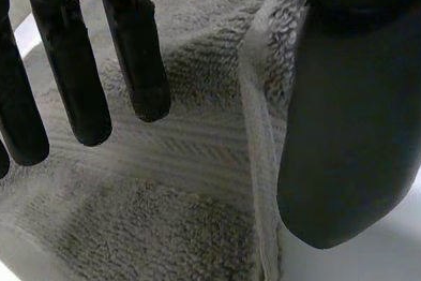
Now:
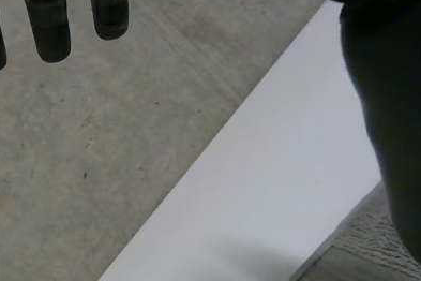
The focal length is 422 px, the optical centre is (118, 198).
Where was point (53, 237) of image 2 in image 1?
out of view
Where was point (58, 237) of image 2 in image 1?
out of view
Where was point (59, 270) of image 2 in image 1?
out of view
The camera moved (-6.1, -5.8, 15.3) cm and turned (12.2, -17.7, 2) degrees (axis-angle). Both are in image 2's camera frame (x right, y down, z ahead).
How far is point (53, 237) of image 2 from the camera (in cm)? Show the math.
Same point in image 1: out of view, so can't triangulate
Estimated depth: about 53.5 cm
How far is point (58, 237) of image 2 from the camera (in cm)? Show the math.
Same point in image 1: out of view, so can't triangulate
Estimated depth: about 53.7 cm
